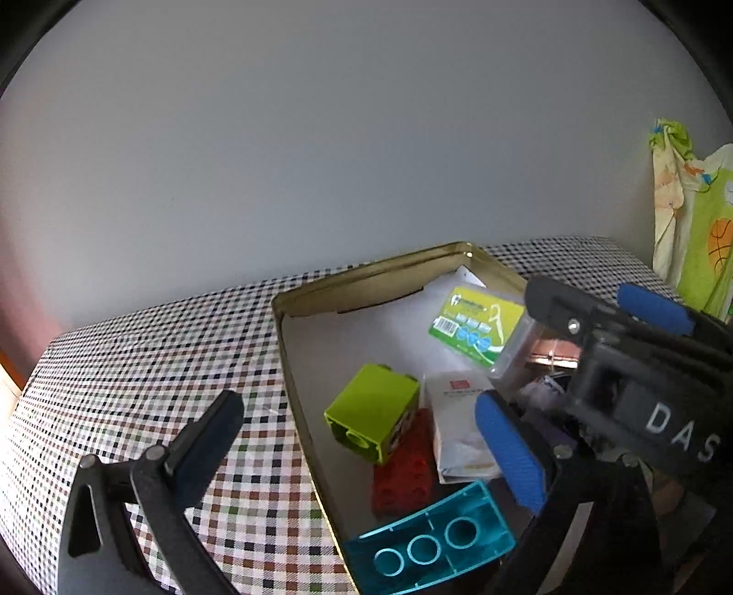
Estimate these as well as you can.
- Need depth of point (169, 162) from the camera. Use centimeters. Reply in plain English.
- The camera sees point (169, 162) at a depth of 27.5 centimeters.
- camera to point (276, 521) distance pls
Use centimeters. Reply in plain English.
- From the lens, point (276, 521) is about 13.6 centimeters away.
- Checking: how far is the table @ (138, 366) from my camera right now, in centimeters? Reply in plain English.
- The table @ (138, 366) lies at roughly 25.9 centimeters from the camera.
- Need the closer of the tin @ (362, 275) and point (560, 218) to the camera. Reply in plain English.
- Depth-wise, of the tin @ (362, 275) and point (560, 218), the nearer is the tin @ (362, 275).
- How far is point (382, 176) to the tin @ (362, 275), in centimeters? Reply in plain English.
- A string stretched from point (382, 176) to the tin @ (362, 275) would measure 14.8 centimeters.
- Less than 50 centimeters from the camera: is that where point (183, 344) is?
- Yes.
